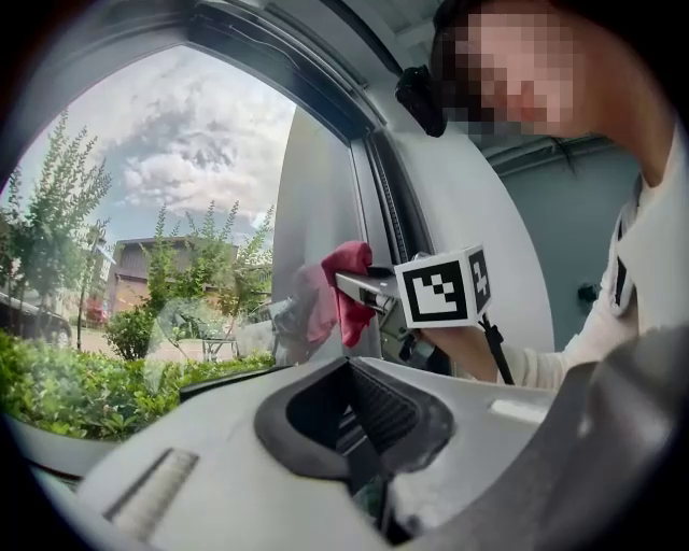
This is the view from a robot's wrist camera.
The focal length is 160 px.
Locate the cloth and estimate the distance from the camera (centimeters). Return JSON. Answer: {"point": [350, 257], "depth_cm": 23.1}
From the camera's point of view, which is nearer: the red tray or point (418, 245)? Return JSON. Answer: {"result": null}
